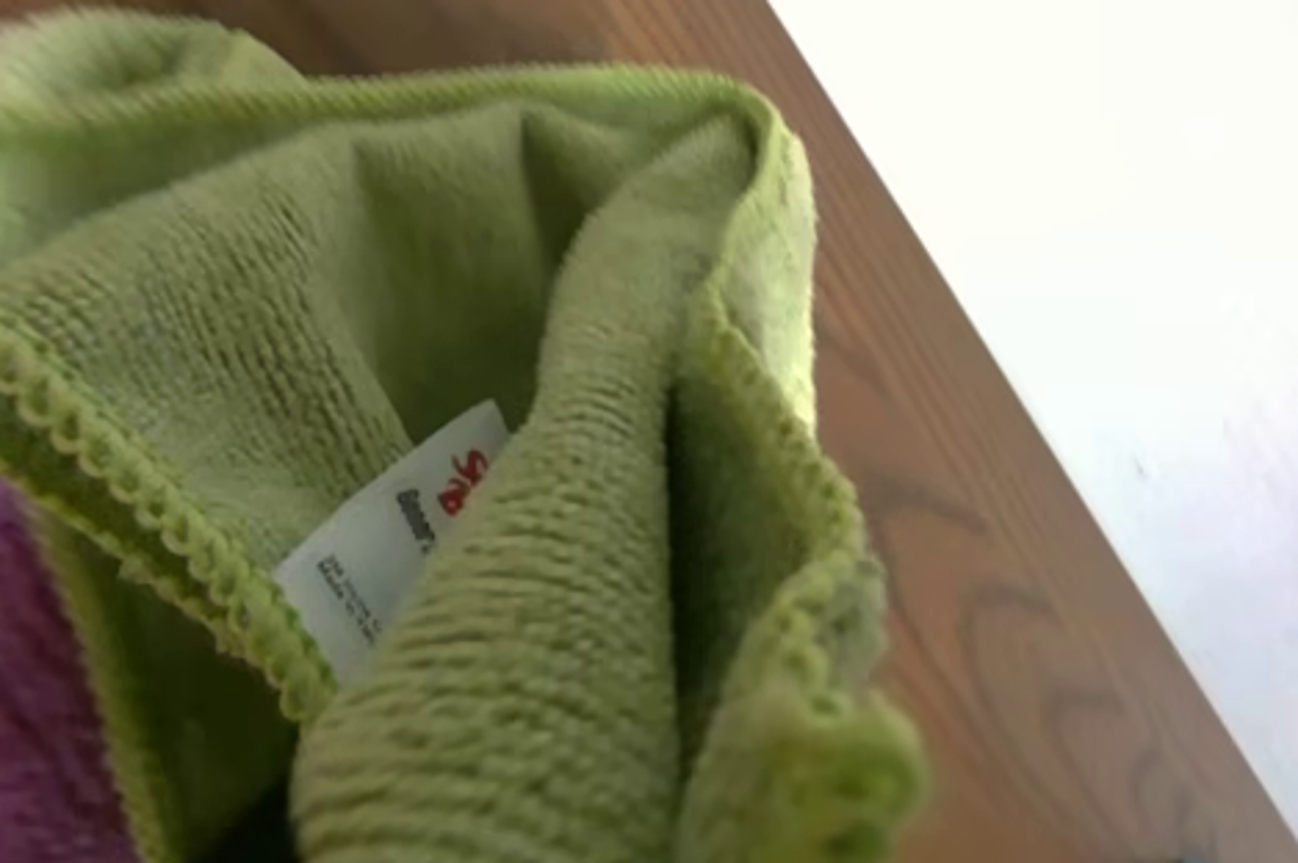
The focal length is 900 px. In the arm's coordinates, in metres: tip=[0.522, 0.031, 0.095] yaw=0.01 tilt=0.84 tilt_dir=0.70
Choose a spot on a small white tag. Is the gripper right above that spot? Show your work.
Small white tag: at (344, 576)
Spot straight below the gripper: (173, 626)
Gap right in the image: about -0.013 m, ignoring height (the point only appears right of the landing spot because of the viewpoint)
Gap up in the image: about 0.019 m
Image right, in the arm's axes = (cos(yaw), sin(yaw)) = (cos(0.01), sin(0.01)) = (1.000, 0.010)
Image up, in the arm's axes = (-sin(yaw), cos(yaw)) = (-0.010, 1.000)
Move = gap right * image right + gap up * image up = -0.013 * (1.000, 0.010) + 0.019 * (-0.010, 1.000) = (-0.013, 0.019) m
New position = tip + move = (0.522, 0.031) + (-0.013, 0.019) = (0.509, 0.050) m
Distance to move = sqrt((-0.013)^2 + 0.019^2) = 0.023 m
Lined up (within 0.02 m)? 0.023 >= 0.02, so no
